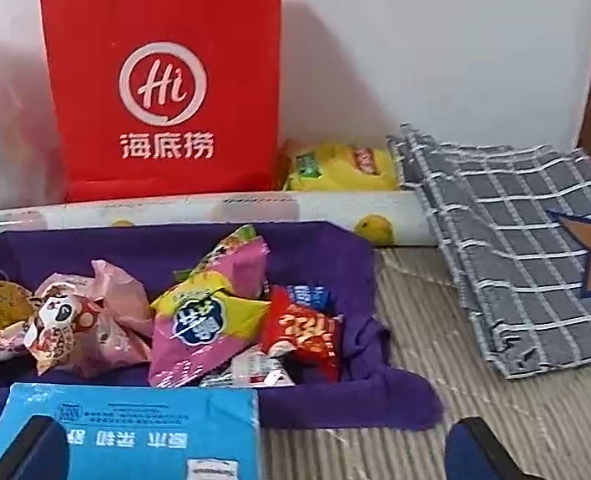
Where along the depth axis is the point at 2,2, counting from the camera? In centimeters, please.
49.7 cm
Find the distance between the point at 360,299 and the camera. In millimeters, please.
399 mm
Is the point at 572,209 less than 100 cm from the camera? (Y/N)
Y
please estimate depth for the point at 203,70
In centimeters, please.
45.9 cm
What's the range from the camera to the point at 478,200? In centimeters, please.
52.3 cm
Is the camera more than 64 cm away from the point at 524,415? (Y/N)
N
